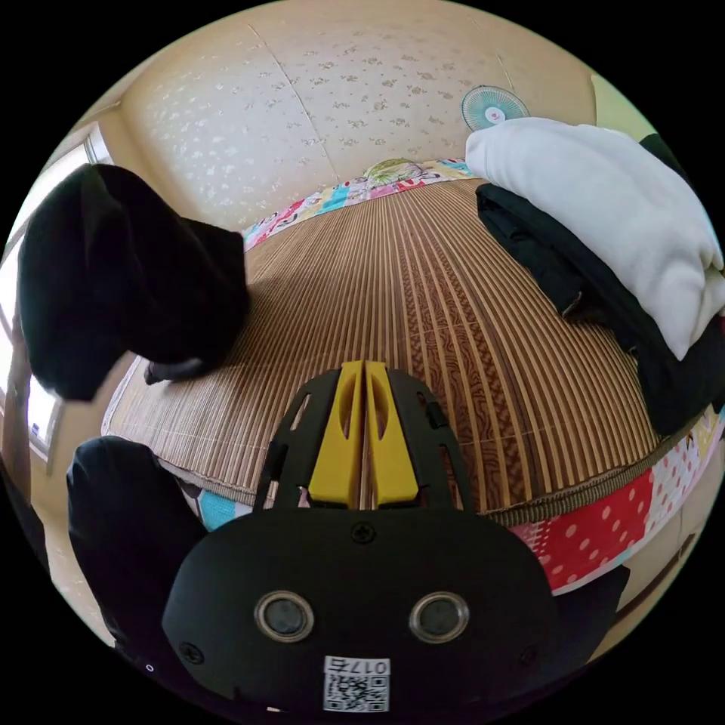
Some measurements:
> Distance of the spot at pixel x=380, y=315 from the lens (centimeters)? Digits only.
23.8
> depth from camera for the spot at pixel x=497, y=365
Give it in centimeters. Digits only.
15.4
> What depth would a depth sensor at the camera report for the spot at pixel x=537, y=424 (centimeters)? Digits only.
11.6
> Nearer to camera: the spot at pixel x=321, y=196, or the spot at pixel x=367, y=304?
spot at pixel x=367, y=304
> Between the spot at pixel x=402, y=255 and the spot at pixel x=399, y=361, which is at greater depth?
spot at pixel x=402, y=255
